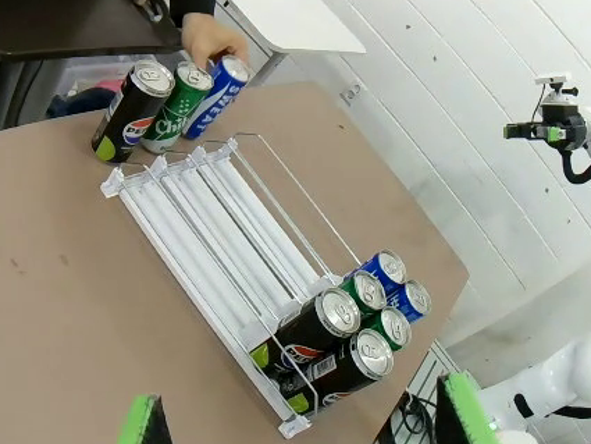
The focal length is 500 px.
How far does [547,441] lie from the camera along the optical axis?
6.619 ft

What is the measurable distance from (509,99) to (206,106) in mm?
1507

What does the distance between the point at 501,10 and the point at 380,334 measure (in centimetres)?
167.0

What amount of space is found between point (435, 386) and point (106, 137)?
847mm

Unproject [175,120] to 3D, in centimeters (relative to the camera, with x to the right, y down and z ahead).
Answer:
(-15.9, -13.5, 64.8)

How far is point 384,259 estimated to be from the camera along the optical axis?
638 millimetres

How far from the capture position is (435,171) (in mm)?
2068

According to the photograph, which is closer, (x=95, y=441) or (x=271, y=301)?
(x=95, y=441)

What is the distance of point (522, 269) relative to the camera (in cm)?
198.3

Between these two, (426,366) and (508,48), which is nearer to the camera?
(426,366)

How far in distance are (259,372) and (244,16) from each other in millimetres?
935

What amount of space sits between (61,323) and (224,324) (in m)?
0.196

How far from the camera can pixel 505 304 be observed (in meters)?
2.064

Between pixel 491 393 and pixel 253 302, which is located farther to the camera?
pixel 491 393

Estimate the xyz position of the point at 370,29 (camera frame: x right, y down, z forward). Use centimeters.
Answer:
(31.3, -81.7, 202.4)

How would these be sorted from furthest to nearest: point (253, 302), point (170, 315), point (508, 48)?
point (508, 48) → point (253, 302) → point (170, 315)

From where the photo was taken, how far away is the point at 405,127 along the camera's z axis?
6.805ft

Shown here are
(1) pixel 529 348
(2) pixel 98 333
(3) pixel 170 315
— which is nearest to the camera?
(2) pixel 98 333

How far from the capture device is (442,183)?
2063 mm

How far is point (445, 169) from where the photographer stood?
2.040 m

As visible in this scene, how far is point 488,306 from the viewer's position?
210.8 centimetres

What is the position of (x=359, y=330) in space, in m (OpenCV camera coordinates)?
(0.073, 0.125, 0.569)

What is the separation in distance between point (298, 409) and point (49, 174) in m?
0.407
